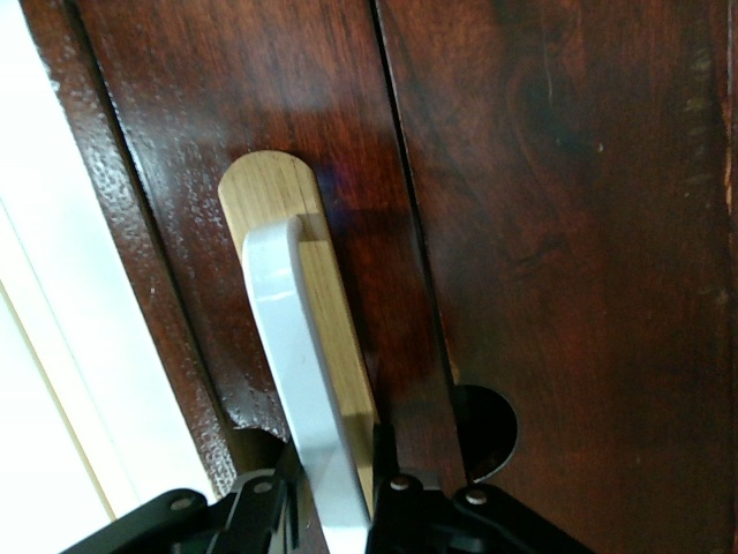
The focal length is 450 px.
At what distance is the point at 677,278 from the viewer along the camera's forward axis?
15.1 centimetres

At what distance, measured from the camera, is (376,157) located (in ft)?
0.448

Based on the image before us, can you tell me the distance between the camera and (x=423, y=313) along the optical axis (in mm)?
150

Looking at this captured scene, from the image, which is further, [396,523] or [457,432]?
[457,432]

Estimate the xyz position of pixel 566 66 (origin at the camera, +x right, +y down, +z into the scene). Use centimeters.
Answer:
(5.7, -6.4, 13.1)

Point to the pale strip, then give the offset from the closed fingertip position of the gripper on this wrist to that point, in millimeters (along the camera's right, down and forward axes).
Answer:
(281, 191), offset (-16, -81, -27)

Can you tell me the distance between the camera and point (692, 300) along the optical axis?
0.502 ft

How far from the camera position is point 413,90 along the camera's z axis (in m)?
0.132

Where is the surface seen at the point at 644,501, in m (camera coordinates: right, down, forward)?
(0.107, 0.086, 0.175)

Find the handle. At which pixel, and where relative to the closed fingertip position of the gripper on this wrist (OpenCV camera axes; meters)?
(293, 381), offset (-0.009, -0.026, -0.042)

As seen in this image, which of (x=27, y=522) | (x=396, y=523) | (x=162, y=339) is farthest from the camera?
(x=27, y=522)

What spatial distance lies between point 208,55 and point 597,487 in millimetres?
203

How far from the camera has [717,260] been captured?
0.150m

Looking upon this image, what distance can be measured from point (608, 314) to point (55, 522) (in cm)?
21.9

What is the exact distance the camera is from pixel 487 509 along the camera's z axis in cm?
10.2

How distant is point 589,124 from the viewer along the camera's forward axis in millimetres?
136

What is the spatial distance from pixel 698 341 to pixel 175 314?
18.1cm

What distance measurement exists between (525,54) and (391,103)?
0.041 metres

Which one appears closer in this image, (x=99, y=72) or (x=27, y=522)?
(x=99, y=72)
